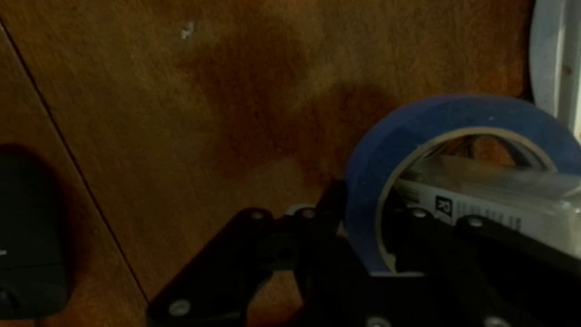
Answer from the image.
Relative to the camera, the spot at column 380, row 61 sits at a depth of 0.213 m.
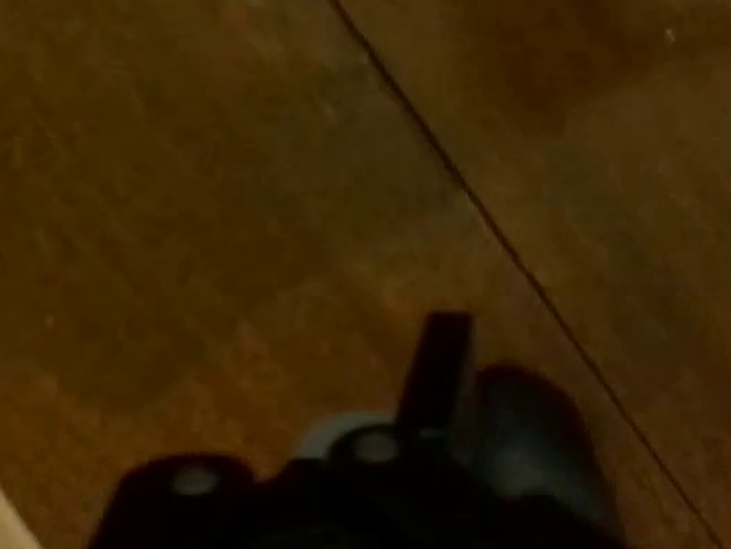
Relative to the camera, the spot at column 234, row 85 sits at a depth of 0.327 m.
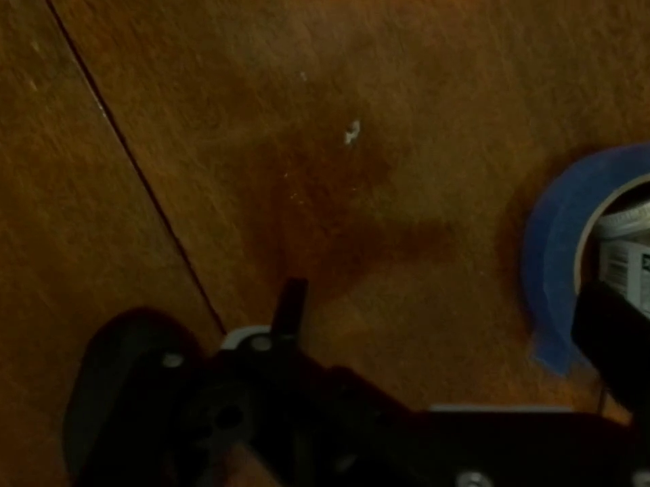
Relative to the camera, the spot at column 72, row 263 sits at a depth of 0.218 m.
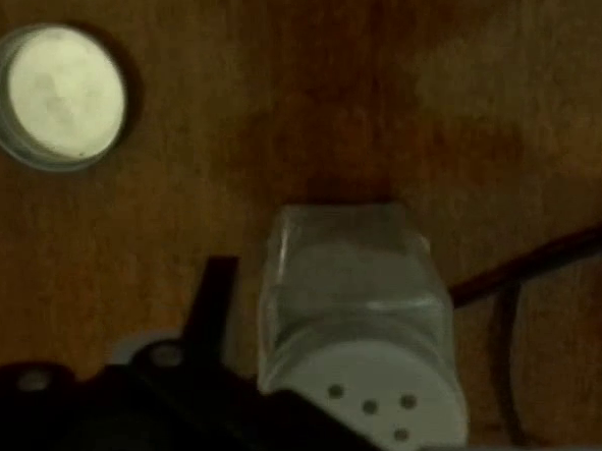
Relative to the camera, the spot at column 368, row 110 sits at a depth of 0.230 m.
